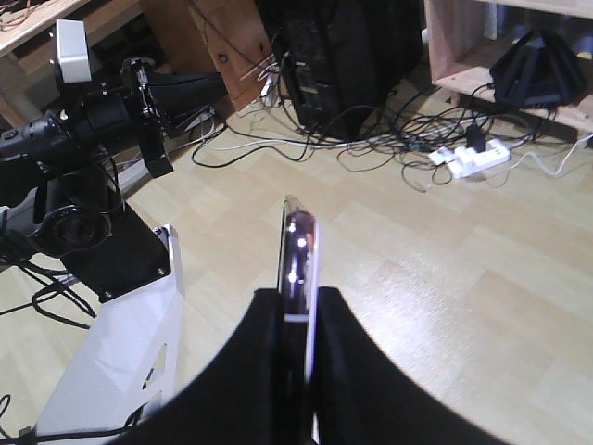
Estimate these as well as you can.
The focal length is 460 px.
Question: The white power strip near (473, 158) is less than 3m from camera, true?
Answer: Yes.

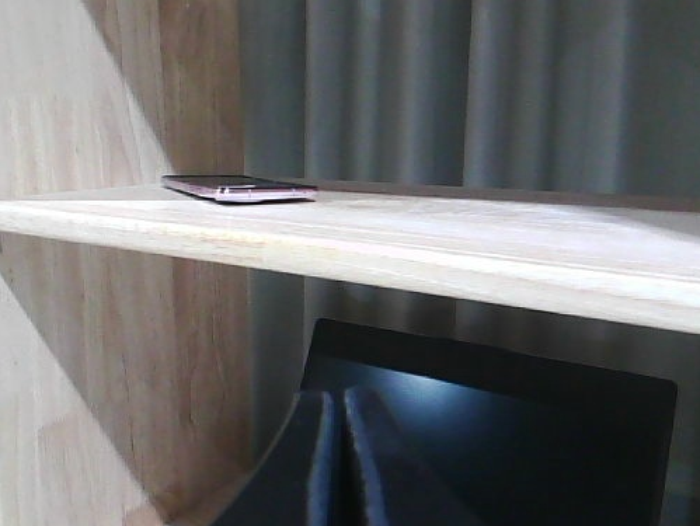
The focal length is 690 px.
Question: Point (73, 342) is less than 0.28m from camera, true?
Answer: No.

